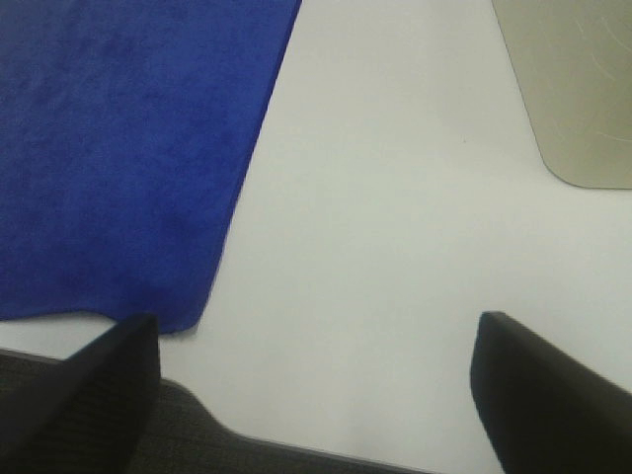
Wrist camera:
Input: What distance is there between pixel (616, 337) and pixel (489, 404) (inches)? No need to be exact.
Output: 11
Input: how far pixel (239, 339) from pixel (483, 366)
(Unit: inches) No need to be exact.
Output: 10
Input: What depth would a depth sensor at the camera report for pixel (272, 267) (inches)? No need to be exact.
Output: 14
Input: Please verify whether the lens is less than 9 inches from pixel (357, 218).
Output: no
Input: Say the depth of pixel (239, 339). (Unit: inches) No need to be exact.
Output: 13
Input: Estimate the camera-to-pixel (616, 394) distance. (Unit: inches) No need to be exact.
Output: 3
